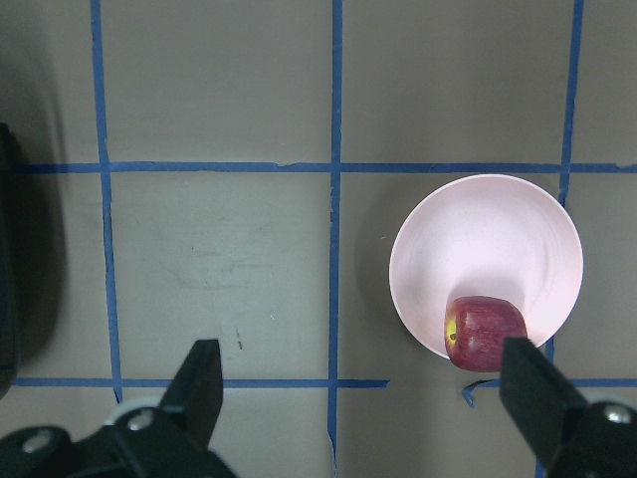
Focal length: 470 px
The Euclidean distance from the gripper fingertips to the plate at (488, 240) is 37.1 cm.
In the pointing direction, the distance still to close between the jaws and the apple is 25.7 cm.
In the left-right direction, the apple is displaced from the claw by 12.8 cm right.
